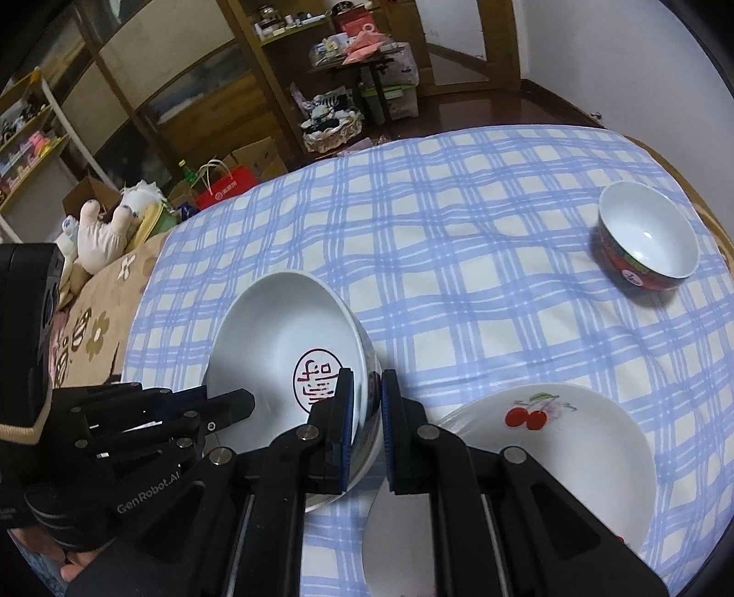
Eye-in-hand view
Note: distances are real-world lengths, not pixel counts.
Straight-line distance, the spot at (540, 96) to the spot at (354, 167): 189 cm.
The camera sees the spot at (540, 96) at a depth of 122 cm.
Between the spot at (452, 306) and the spot at (407, 460), the nearer to the camera turns out to be the spot at (407, 460).
The spot at (452, 306) and the spot at (318, 292) sit about 11 cm from each other.
The spot at (195, 193) sits 90 cm from the camera.
Straight-line distance, the spot at (453, 162) to the spot at (195, 193): 101 cm.
The spot at (318, 292) has a depth from the camera of 15 cm.
The camera sees the spot at (354, 167) at a depth of 35 cm.
